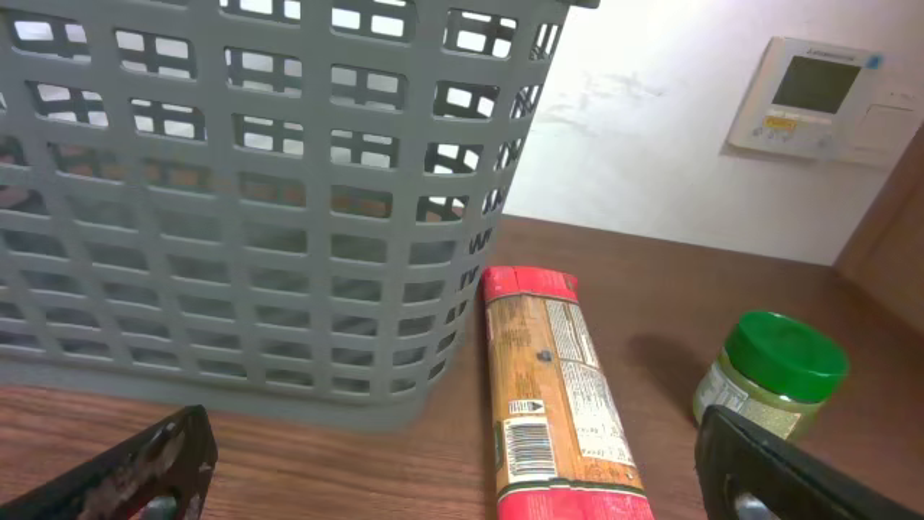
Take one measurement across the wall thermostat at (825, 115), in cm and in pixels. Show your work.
Physical size ≈ 12.8 cm
Endpoints: (819, 158), (836, 46)
Apparent size = sqrt((836 - 819)^2 + (158 - 46)^2) = 113 px
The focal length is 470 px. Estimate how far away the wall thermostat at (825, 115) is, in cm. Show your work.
Depth = focal length * physical size / apparent size = 470 * 12.8 / 113 = 53.2 cm
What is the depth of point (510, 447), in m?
0.276
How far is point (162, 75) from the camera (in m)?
0.163
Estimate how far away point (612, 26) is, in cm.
51.4
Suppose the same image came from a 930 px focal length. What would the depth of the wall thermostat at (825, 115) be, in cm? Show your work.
Depth = focal length * physical size / apparent size = 930 * 12.8 / 113 = 105.3 cm
